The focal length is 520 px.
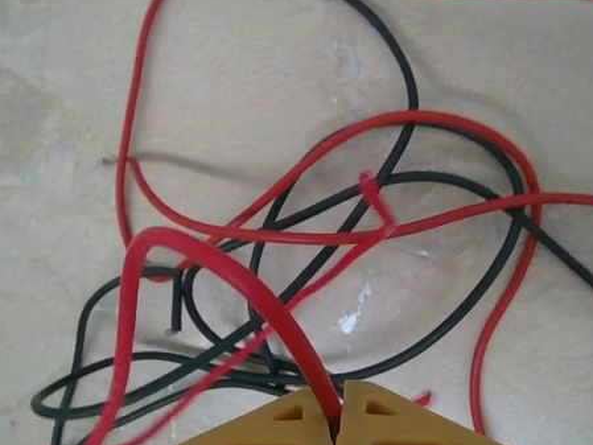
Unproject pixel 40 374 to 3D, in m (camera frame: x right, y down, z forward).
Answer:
(-0.107, 0.064, 0.226)

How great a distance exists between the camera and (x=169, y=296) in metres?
0.20

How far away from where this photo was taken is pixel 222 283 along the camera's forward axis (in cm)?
19.4

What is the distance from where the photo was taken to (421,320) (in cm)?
16.9

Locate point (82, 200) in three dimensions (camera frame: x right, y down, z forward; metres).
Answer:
(-0.086, -0.009, 0.215)

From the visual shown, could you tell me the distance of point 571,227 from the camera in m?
0.15

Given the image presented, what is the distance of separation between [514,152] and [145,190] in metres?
0.13

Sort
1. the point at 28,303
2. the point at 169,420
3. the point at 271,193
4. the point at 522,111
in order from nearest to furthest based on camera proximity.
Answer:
the point at 522,111, the point at 271,193, the point at 169,420, the point at 28,303

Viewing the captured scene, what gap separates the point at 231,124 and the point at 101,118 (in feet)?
0.19

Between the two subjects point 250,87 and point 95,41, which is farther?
point 95,41

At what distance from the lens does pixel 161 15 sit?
0.655 ft

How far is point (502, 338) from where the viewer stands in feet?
0.53

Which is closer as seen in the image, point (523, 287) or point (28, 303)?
point (523, 287)

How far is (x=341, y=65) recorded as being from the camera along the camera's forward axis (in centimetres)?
17.6

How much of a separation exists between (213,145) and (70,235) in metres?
0.07

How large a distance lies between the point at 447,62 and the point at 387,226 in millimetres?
56

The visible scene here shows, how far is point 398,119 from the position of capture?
6.49 inches
